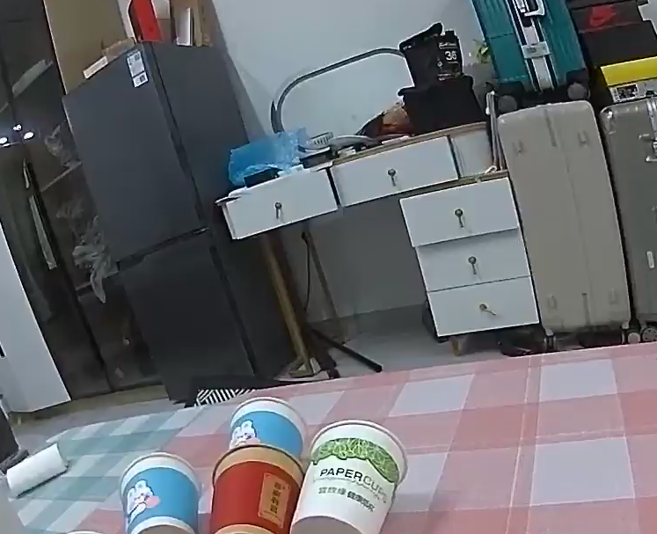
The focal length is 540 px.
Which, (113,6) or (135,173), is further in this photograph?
(113,6)

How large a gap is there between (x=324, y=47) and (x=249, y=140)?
1.866 feet

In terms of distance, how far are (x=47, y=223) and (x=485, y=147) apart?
2.34m

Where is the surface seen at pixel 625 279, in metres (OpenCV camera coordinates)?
(0.981, -0.009, 1.620)

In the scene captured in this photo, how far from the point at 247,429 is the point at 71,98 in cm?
236.5

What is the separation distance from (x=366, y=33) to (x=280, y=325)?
136.6cm

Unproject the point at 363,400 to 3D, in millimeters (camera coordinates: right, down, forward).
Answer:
(38, 142, 564)

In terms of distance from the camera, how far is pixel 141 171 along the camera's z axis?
2.24 meters

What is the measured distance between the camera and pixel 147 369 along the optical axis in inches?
108.79

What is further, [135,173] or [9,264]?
[9,264]

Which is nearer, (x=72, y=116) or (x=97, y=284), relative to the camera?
(x=72, y=116)

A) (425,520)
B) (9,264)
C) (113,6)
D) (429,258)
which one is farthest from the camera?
(9,264)

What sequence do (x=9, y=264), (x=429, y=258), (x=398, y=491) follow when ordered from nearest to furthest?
(x=398, y=491) → (x=429, y=258) → (x=9, y=264)

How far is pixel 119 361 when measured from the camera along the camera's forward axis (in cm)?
285.6

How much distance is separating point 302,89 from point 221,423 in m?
2.00

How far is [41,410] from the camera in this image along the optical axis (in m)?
3.19

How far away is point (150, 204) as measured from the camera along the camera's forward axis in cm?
227.6

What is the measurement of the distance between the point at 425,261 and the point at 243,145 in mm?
1072

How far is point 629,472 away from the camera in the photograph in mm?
318

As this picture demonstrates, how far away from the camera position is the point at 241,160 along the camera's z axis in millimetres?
2233

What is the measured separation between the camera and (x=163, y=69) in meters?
2.12

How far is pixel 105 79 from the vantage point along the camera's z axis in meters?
2.17

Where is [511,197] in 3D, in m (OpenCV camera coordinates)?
(0.604, -0.256, 1.753)
